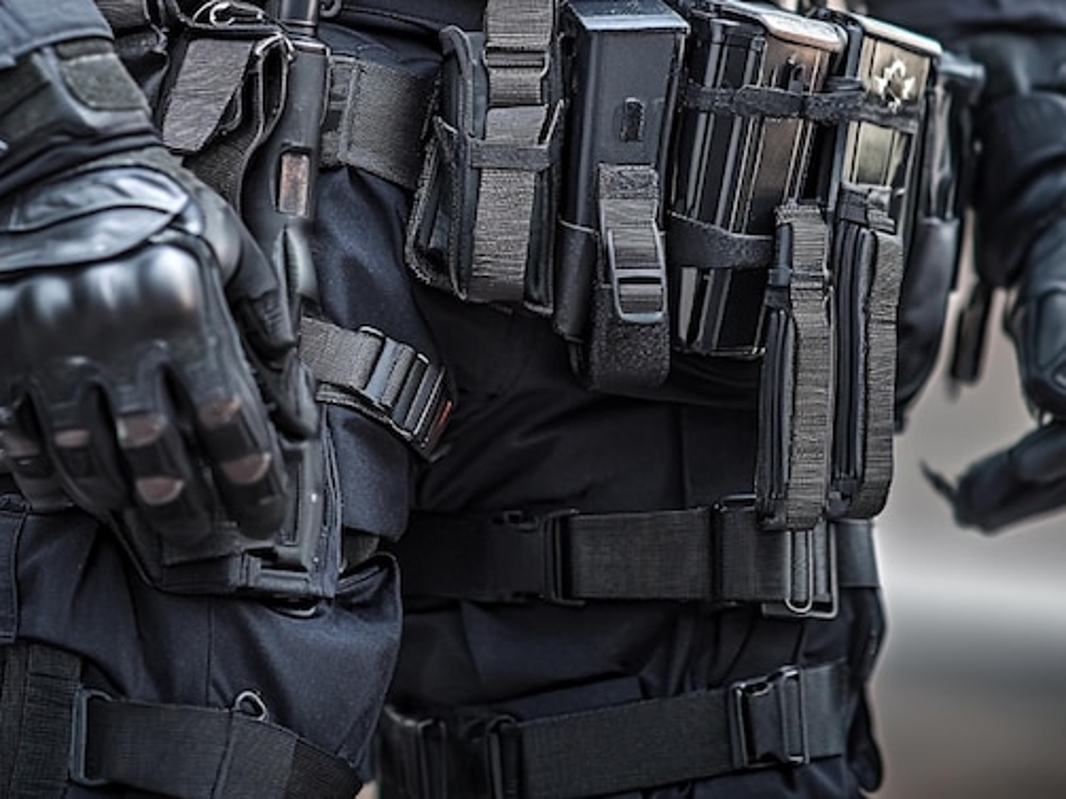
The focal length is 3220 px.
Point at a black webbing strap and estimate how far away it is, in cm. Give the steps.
Location: (636, 558)
Edge pixels: (391, 549), (874, 562)
Span in the image = sqrt((874 - 391)^2 + (562 - 549)^2) = 483 px
True span ≈ 22.0 cm
Depth = focal length * true span / span in the image = 3220 * 22.0 / 483 = 146.7 cm
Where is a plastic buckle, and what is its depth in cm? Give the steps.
Location: (410, 393)
Edge pixels: (369, 327), (435, 446)
Span in the image = sqrt((435 - 369)^2 + (446 - 327)^2) = 136 px
True span ≈ 5.6 cm
Depth = focal length * true span / span in the image = 3220 * 5.6 / 136 = 132.6 cm
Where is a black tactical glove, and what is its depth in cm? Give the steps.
Location: (117, 308)
Edge pixels: (3, 70), (253, 537)
Span in the image = sqrt((253 - 3)^2 + (537 - 70)^2) = 530 px
True span ≈ 19.5 cm
Depth = focal length * true span / span in the image = 3220 * 19.5 / 530 = 118.5 cm
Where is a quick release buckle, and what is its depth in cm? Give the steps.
Location: (768, 721)
Edge pixels: (761, 766), (776, 670)
Span in the image = sqrt((776 - 761)^2 + (766 - 670)^2) = 97 px
True span ≈ 4.4 cm
Depth = focal length * true span / span in the image = 3220 * 4.4 / 97 = 146.1 cm
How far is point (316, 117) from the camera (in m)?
1.32
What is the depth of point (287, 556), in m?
1.28
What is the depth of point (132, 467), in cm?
118.3
